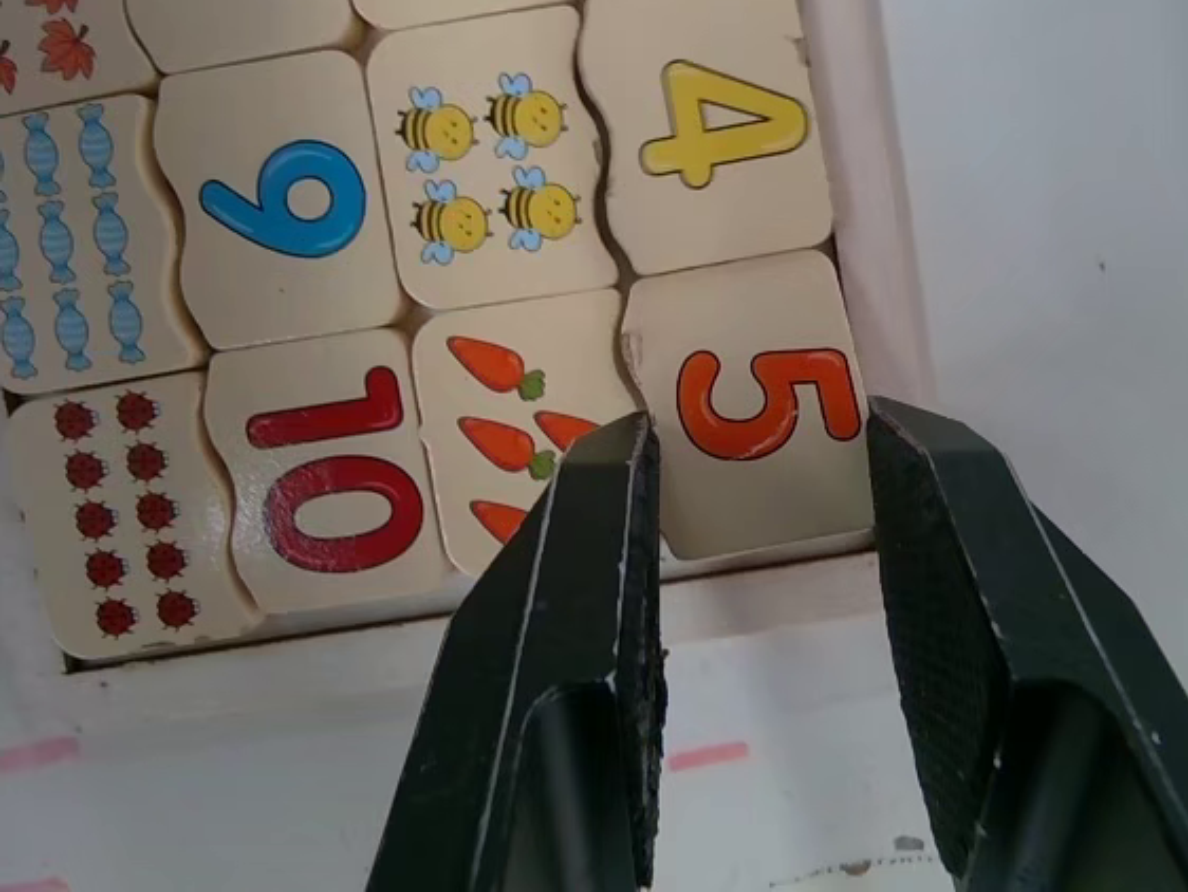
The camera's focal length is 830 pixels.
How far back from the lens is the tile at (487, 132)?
It's about 104 mm away.
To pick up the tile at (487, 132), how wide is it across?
That'd be about 28 mm.
